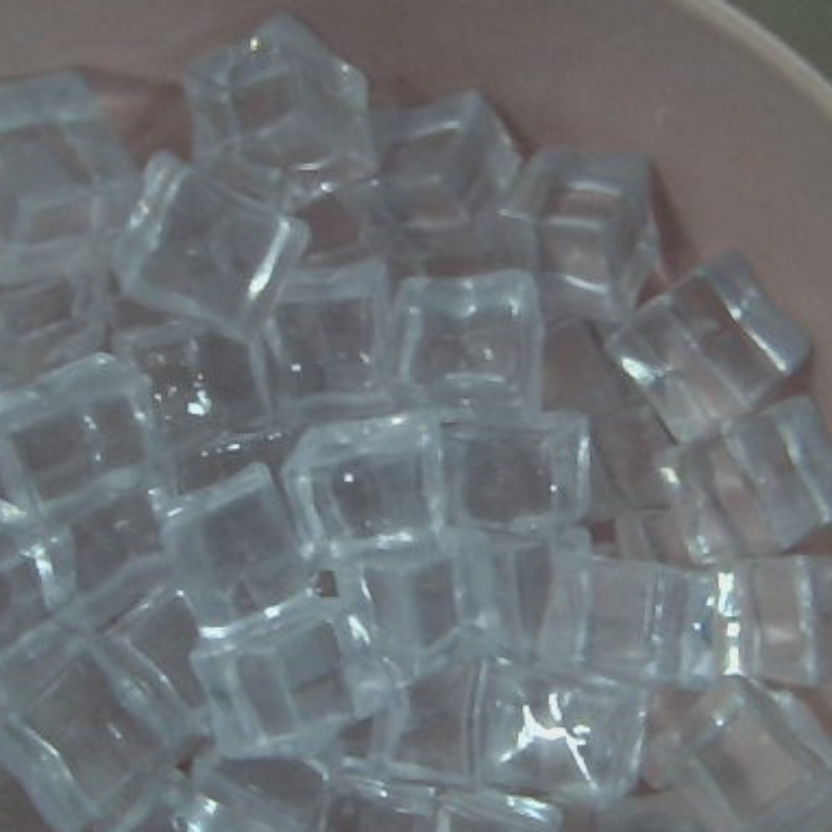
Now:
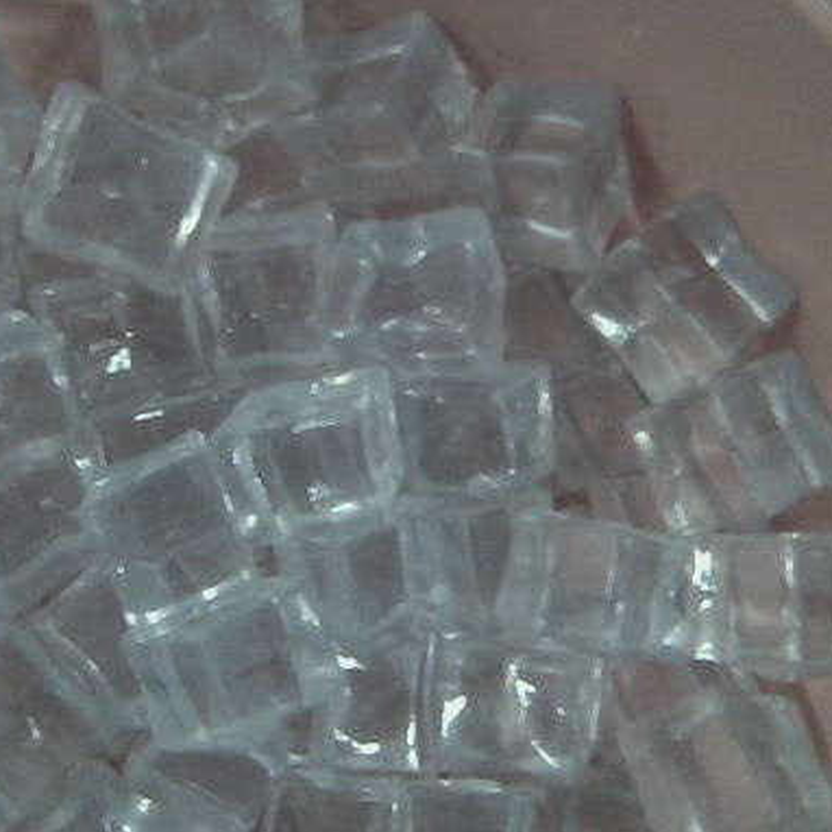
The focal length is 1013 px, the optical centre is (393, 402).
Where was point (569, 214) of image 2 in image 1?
[603, 270]
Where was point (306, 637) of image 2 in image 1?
[357, 653]
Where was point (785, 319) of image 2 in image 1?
[801, 368]
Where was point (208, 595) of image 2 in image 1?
[270, 614]
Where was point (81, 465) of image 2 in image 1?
[153, 493]
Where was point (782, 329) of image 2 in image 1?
[798, 377]
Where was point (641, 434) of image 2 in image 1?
[666, 470]
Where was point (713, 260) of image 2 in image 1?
[736, 313]
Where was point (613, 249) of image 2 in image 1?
[645, 303]
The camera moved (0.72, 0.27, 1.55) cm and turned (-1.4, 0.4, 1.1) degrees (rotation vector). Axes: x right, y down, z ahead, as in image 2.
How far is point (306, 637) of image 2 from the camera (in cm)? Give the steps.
In image 1: (357, 653)
Lens distortion: small
Corrected for the turn = (357, 653) rotated by (1.4, -0.4, -1.1) degrees = (355, 628)
Parallax in x = 355 - 306 = 49 px
Pixels from centre = 355 - 393 = -38 px
Depth = (focal length * move right - pixels from centre * move ahead) / parallax = (1013 * 0.72 - (-38) * 1.55) / 49 = (729.36 - (-58.9)) / 49 = 788.26 / 49 = 16.1 cm
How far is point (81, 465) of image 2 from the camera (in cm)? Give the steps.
In image 1: (153, 493)
Lens distortion: small
Corrected for the turn = (153, 493) rotated by (1.4, -0.4, -1.1) degrees = (148, 473)
Parallax in x = 148 - 81 = 67 px
Pixels from centre = 148 - 393 = -245 px
Depth = (focal length * move right - pixels from centre * move ahead) / parallax = (1013 * 0.72 - (-245) * 1.55) / 67 = (729.36 - (-379.75)) / 67 = 1109.11 / 67 = 16.6 cm
